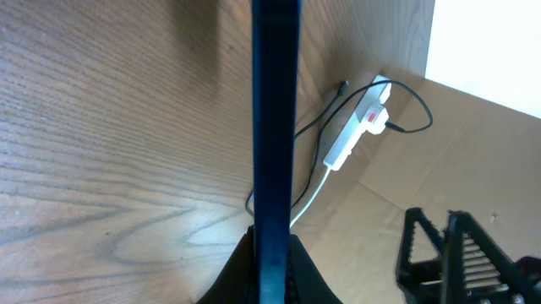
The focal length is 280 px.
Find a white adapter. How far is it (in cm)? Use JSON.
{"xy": [368, 117], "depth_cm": 51.7}
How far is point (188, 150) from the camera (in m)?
0.255
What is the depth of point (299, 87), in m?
0.346
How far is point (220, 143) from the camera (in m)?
0.284
